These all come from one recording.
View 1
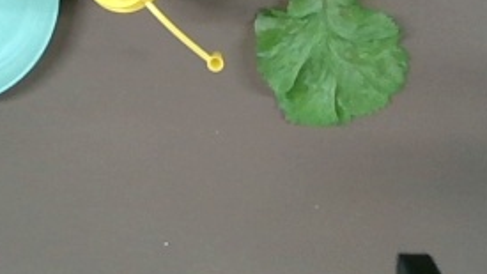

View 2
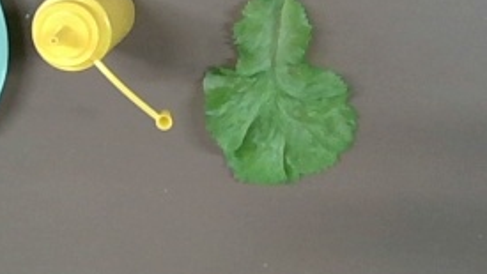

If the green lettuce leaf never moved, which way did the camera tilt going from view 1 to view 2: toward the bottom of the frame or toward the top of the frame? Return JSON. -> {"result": "toward the top of the frame"}
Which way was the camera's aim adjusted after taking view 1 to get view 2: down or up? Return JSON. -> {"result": "up"}
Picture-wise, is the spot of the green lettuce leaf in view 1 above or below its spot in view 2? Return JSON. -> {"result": "above"}
